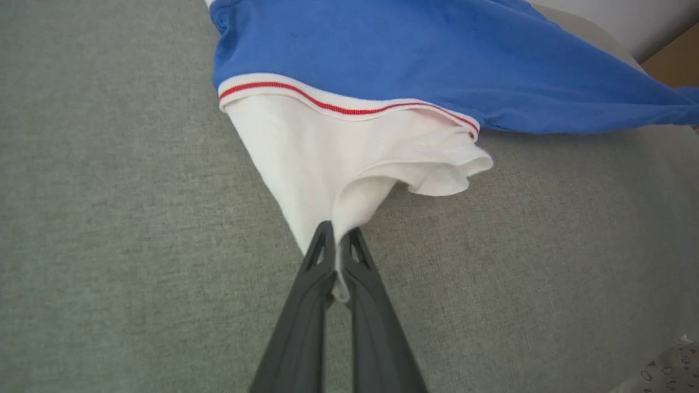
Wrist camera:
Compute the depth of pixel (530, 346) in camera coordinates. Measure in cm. 16.8
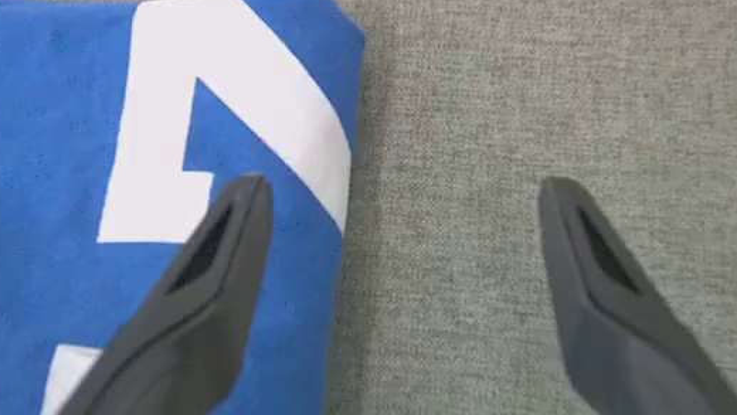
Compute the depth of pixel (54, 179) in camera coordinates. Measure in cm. 15.9
